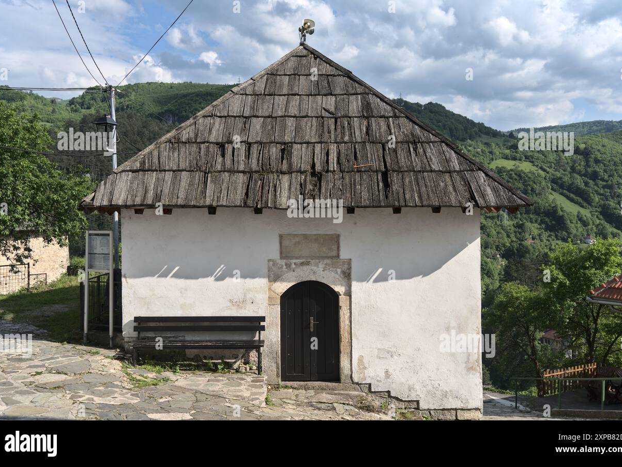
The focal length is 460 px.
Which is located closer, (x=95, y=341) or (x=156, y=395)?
(x=156, y=395)

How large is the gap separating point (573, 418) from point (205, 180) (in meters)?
8.63

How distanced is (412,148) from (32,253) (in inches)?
905

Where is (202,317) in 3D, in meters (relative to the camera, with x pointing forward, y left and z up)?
(7.52, 1.78, -1.38)

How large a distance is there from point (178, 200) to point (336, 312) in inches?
122

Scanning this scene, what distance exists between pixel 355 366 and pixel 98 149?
310 inches

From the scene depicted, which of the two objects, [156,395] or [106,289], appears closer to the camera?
[156,395]

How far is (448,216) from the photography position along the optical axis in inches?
294

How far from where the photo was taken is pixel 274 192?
713cm

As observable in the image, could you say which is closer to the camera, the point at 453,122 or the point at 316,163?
the point at 316,163

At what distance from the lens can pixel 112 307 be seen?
26.9ft

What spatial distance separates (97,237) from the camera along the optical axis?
8550 millimetres

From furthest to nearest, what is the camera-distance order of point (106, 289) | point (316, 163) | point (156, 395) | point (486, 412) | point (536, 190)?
point (536, 190) → point (486, 412) → point (106, 289) → point (316, 163) → point (156, 395)

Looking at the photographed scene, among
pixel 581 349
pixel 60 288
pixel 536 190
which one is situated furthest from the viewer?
pixel 536 190

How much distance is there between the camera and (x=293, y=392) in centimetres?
737

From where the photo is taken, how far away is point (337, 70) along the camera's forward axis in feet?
28.4

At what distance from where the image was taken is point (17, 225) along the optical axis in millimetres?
13292

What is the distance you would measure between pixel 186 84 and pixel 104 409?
7620 cm

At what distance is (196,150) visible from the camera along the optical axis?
7.62 metres

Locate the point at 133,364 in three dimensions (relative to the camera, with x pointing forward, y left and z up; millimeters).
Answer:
(7466, 2881, -2129)

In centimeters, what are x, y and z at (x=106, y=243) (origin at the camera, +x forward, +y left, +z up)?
(847, 377, -18)

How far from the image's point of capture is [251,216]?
754 cm

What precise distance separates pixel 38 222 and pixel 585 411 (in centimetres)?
1468
